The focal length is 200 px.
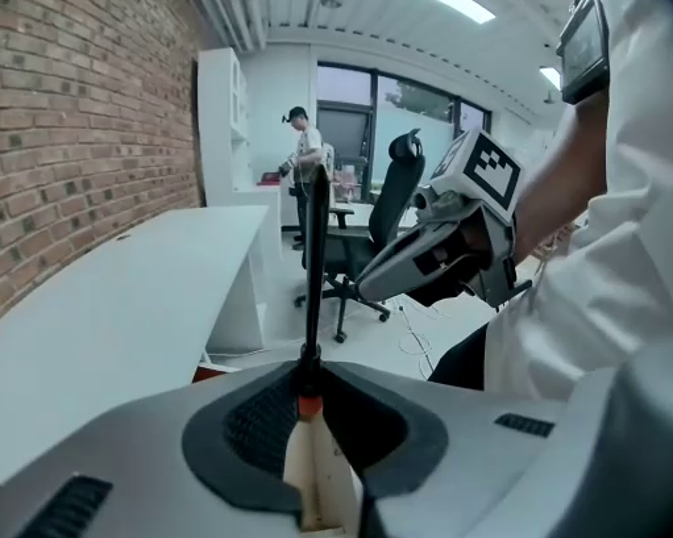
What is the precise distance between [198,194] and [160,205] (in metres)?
0.609

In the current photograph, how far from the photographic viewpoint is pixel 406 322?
1405mm

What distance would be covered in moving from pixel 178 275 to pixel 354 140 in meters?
3.551

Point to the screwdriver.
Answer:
(314, 258)

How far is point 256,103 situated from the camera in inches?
83.53

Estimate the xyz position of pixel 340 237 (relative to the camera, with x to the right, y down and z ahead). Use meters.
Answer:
(0.019, -0.146, 0.913)

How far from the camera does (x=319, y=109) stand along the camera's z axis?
2637 mm

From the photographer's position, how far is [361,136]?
3.036 metres

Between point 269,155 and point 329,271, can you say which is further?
point 269,155

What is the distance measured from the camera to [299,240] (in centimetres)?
269.1

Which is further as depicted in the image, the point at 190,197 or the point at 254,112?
the point at 254,112

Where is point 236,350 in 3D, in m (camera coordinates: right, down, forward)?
(-0.570, 0.482, 1.019)

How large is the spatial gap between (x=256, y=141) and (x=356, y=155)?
1691 mm

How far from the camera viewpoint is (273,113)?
2.267 m

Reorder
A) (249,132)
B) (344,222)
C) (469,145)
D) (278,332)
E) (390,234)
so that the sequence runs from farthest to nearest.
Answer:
(249,132), (344,222), (278,332), (390,234), (469,145)

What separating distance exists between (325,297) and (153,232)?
3.627 feet

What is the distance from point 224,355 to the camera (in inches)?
38.11

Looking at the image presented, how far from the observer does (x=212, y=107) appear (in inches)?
42.83
